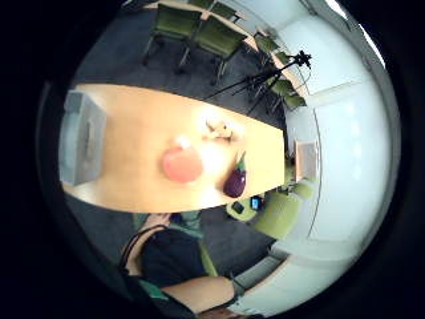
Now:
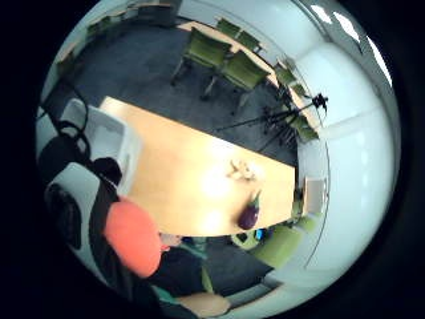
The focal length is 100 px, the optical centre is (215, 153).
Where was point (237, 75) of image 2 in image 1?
[211, 41]
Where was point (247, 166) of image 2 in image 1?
[225, 124]
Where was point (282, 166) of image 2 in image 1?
[267, 126]
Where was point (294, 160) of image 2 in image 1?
[282, 126]
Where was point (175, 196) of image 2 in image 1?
[147, 166]
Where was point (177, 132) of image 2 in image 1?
[141, 97]
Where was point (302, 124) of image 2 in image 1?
[287, 90]
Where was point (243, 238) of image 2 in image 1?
[239, 209]
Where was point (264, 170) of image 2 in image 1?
[248, 131]
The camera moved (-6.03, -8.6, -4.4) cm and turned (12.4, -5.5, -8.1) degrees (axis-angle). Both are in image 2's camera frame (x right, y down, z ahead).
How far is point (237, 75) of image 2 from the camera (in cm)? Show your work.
Same point in image 1: (211, 41)
Lens distortion: too large to triangulate
Depth by eye: about 91.3 cm
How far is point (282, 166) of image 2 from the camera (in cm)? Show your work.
Same point in image 1: (267, 126)
Lens distortion: too large to triangulate
Depth by eye: about 68.4 cm
